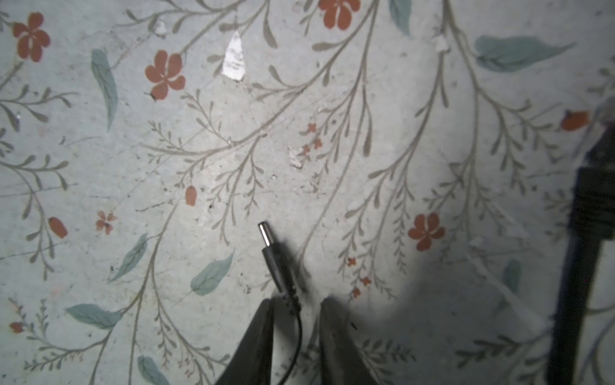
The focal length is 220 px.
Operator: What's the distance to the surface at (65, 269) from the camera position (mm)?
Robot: The distance between the lens and the surface at (65, 269) is 107 millimetres.
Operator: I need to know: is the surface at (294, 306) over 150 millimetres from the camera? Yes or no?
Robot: No
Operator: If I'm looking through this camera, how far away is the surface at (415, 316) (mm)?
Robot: Looking through the camera, the surface at (415, 316) is about 92 millimetres away.
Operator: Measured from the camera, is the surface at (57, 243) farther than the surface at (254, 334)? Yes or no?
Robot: Yes
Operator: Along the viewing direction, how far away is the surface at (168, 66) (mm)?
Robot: Looking through the camera, the surface at (168, 66) is about 90 millimetres away.
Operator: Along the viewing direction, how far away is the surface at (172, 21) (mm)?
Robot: From where the picture was taken, the surface at (172, 21) is about 87 millimetres away.
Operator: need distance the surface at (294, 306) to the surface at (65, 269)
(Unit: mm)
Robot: As the crow flies, the surface at (294, 306) to the surface at (65, 269) is 115 millimetres.
